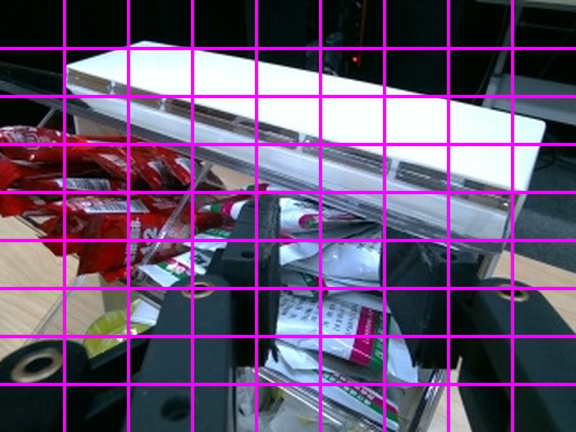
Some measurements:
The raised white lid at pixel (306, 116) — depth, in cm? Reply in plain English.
Roughly 18.1 centimeters.
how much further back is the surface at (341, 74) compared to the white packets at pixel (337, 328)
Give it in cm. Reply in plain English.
179.2 centimeters, approximately.
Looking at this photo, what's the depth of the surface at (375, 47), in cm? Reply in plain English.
It's about 167.0 centimeters away.
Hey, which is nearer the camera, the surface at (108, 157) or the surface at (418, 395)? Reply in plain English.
That's the surface at (418, 395).
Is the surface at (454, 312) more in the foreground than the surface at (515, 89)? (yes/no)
Yes
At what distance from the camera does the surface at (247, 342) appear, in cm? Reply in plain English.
About 7.9 centimeters.
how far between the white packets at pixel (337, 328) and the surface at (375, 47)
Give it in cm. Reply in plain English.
Approximately 174.1 centimeters.
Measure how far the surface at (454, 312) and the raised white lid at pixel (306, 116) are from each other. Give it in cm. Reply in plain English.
Around 12.5 centimeters, point to point.
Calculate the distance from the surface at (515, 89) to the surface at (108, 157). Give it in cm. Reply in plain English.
I get 178.5 centimeters.
